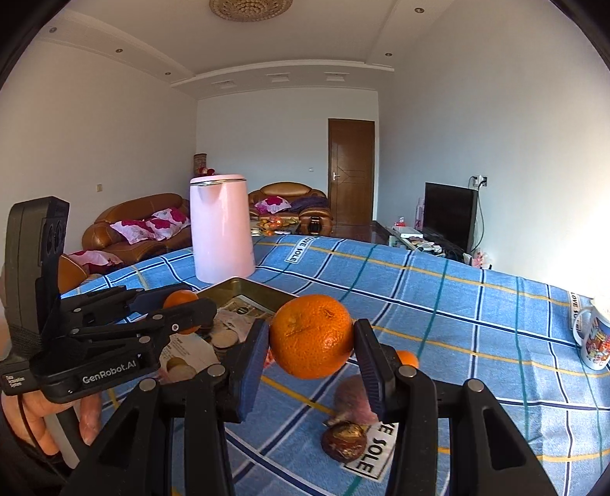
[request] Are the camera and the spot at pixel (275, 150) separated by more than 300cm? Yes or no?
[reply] Yes
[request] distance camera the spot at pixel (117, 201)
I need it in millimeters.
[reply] Around 2383mm.
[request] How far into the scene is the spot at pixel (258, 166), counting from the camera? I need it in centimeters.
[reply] 422.6cm, roughly.
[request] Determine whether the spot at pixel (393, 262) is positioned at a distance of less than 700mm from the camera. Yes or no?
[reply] Yes
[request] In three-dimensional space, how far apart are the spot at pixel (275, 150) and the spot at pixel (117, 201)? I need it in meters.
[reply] It comes to 2.854m.
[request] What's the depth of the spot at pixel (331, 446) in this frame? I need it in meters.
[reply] Close to 0.135m.
